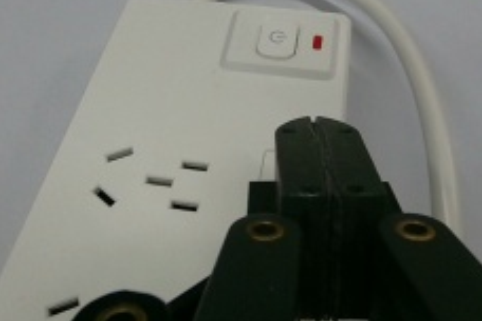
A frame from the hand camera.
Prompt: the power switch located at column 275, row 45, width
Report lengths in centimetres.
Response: ~1.4 centimetres

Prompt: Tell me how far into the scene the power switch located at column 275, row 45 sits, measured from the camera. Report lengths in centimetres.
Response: ~15.7 centimetres

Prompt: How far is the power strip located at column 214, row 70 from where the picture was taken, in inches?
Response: ~6.1 inches

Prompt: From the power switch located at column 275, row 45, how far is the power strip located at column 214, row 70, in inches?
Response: ~0.9 inches

